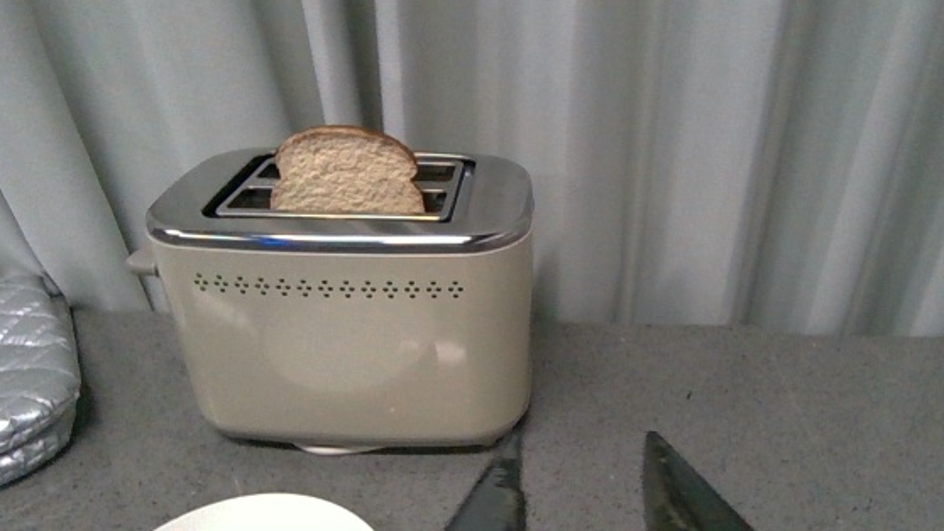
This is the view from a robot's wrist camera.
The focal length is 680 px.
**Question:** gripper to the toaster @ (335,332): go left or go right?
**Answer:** left

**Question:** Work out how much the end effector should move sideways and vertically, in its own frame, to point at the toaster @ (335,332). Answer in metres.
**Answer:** left by 0.121 and down by 0.164

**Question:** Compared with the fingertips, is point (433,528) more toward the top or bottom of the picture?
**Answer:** bottom

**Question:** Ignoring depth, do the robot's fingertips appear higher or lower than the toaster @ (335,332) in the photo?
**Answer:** lower

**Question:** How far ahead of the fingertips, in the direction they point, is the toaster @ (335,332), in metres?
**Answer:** 0.284

